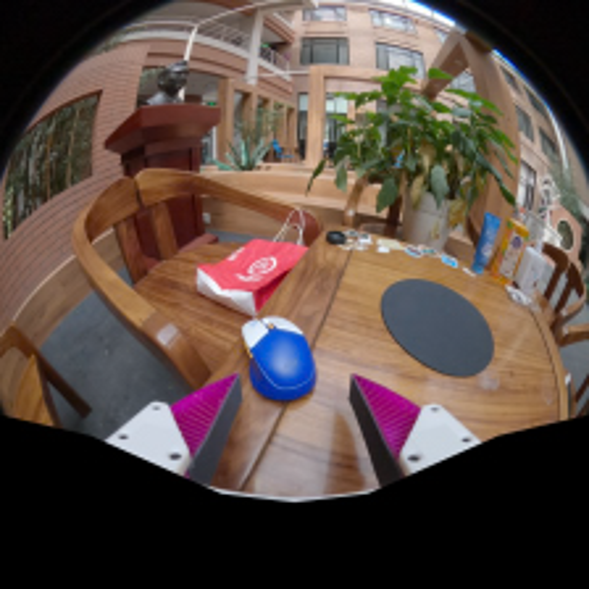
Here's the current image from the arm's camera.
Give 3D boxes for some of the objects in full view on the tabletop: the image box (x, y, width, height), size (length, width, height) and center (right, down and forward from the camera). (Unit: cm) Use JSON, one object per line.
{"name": "blue computer mouse", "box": [242, 316, 74, 84], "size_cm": [9.3, 5.7, 4.2], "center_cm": [-1.7, 6.2, 22.3]}

